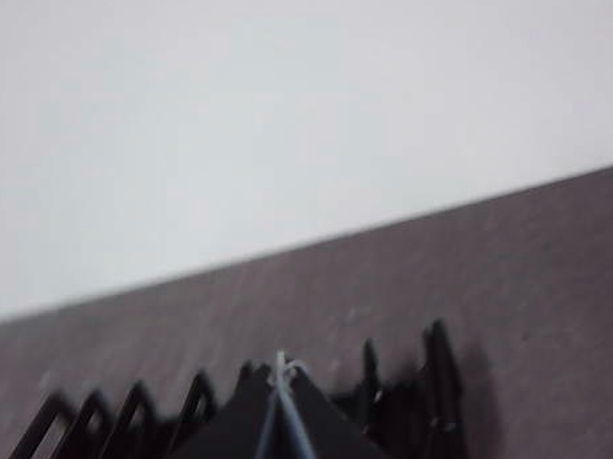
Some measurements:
Depth check: is the surface at (545,370) in front of the surface at (245,451) from the camera's point of view? Answer yes or no.
=> No
Depth check: is the surface at (22,203) in front of the surface at (59,432) from the camera's point of view? Answer yes or no.
=> No
Where along the depth axis is the surface at (162,108), counting from the camera?
=> 774 millimetres
Under 300 millimetres from the camera, the surface at (528,200)? Answer yes or no.
=> No
Depth of the surface at (200,176) from the viewer?
=> 820 millimetres
I need the actual distance from the surface at (200,176) to the surface at (22,203), not the on-screen one.
=> 271 millimetres
